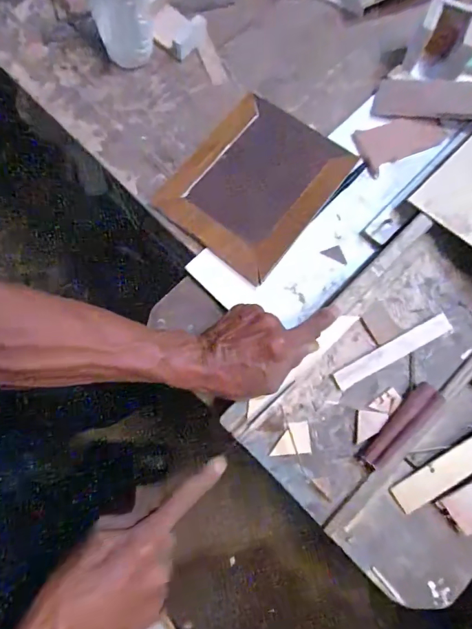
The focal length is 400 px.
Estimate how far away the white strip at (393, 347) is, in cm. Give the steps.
Opposite edges: (336, 384), (448, 320)
True size ≈ 13.7 cm
Apparent size = √((448 - 336)² + (384 - 320)²) = 129 px
Distance from the camera = focal length · true size / apparent size = 400 · 13.7 / 129 = 42.5 cm
